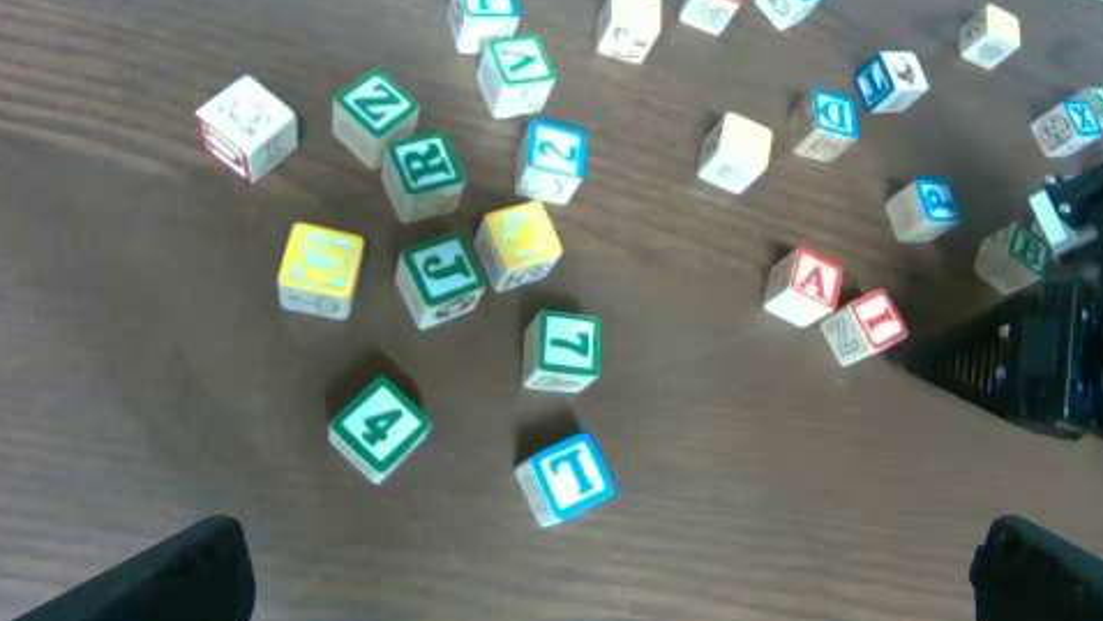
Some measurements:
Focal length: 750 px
**What's the grasp width for the cream fish block at (x=737, y=144)? (in cm) No need to be exact. Number only.**
4

**The cube at (x=321, y=250): how wide? (in cm) No need to be exact. Number only.**
3

**Given the cream fish block at (x=737, y=144) and the cube at (x=321, y=250), return the one farther from the camera.**
cream fish block

**Could you work out the distance between the cube at (x=321, y=250) and the cream fish block at (x=737, y=144)? (in cm) No need to be exact. Number only.**
23

